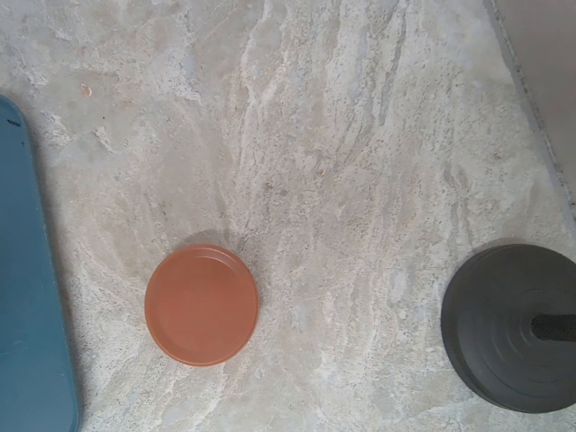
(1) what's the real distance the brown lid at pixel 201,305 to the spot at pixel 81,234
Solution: about 11.0 centimeters
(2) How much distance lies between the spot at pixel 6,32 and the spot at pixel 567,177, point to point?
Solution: about 46.8 centimeters
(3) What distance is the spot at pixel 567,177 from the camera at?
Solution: about 30.9 centimeters
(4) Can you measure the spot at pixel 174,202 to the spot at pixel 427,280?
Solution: about 20.6 centimeters
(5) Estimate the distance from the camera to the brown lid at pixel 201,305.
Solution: about 23.7 centimeters
